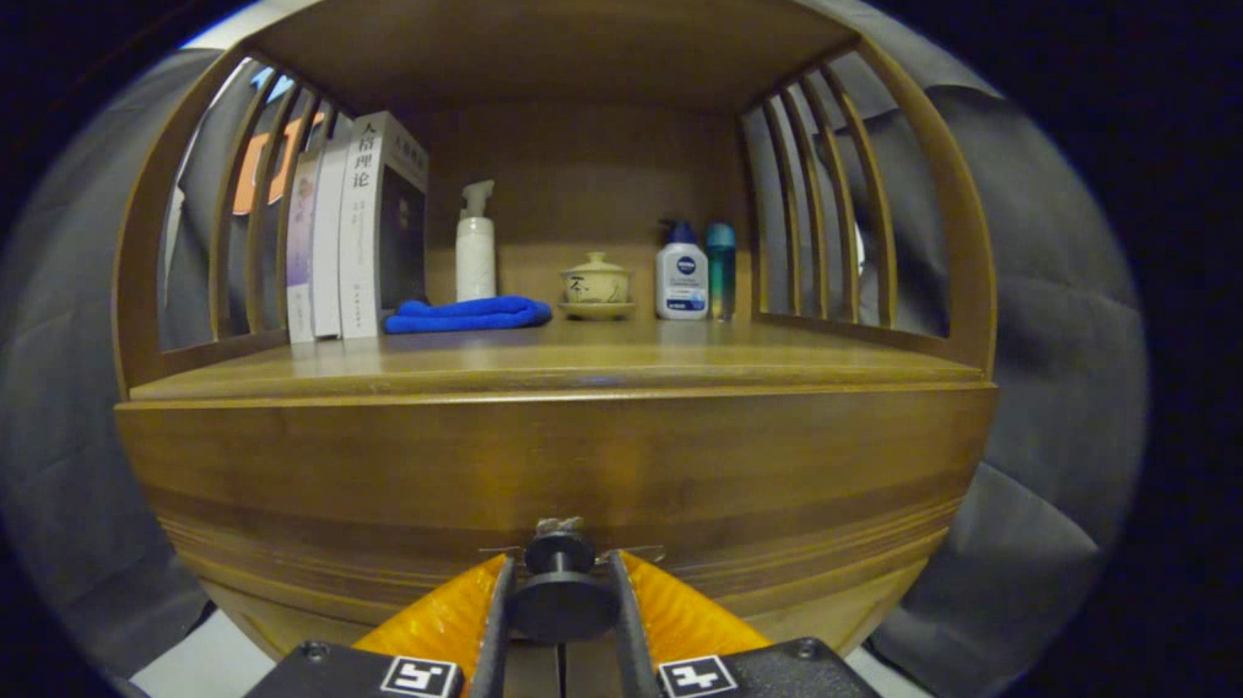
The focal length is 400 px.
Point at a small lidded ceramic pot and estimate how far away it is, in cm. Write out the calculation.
Pixel: (595, 285)
Endpoints: (563, 285), (630, 285)
Size in the image = 630 - 563 = 67 px
Real size ≈ 7.1 cm
Distance from the camera = focal length · real size / size in the image = 400 · 7.1 / 67 = 42.4 cm
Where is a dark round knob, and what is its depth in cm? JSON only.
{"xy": [560, 589], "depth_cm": 10.7}
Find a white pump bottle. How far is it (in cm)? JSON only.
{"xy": [475, 244], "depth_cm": 40.5}
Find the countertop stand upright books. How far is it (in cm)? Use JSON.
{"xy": [349, 232], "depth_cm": 28.5}
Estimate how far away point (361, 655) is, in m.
0.061
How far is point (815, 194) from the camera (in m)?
0.291
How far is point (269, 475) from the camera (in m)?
0.133
